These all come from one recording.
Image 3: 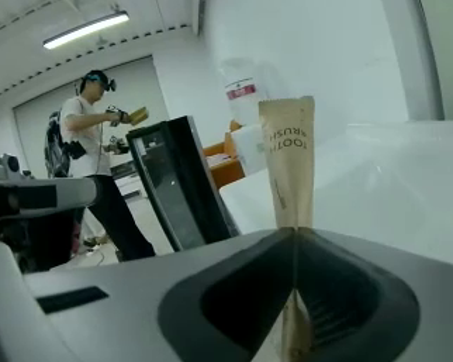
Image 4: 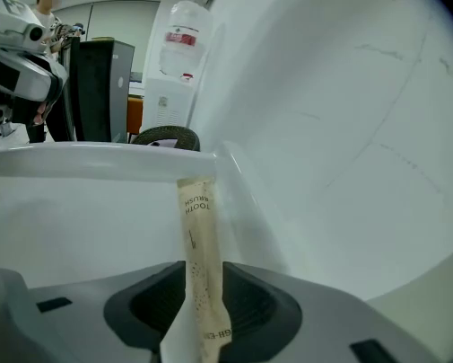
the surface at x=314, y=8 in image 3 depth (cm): 55.2
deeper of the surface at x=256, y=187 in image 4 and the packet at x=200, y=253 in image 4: surface at x=256, y=187 in image 4
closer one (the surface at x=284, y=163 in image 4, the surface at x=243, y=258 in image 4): surface at x=243, y=258 in image 4
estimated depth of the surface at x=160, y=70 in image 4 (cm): 64.9
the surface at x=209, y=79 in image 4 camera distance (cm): 55.2
